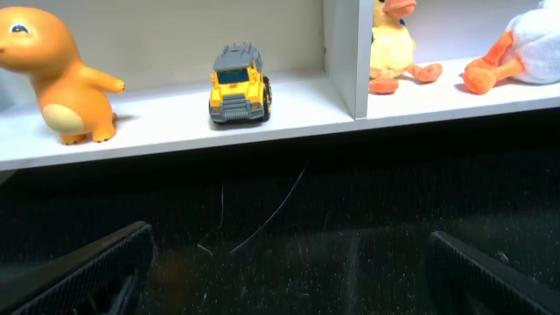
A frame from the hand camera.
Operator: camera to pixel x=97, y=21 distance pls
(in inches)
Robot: Approx. 16.3 inches
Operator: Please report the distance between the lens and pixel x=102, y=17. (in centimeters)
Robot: Approx. 41.1 centimeters
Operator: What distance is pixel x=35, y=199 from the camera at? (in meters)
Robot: Approx. 0.406 meters
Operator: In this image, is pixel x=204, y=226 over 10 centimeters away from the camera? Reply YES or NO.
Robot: YES
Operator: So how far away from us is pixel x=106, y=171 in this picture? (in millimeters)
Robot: Approx. 444 millimeters
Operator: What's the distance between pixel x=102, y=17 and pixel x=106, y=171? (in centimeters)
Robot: Approx. 23.1 centimeters
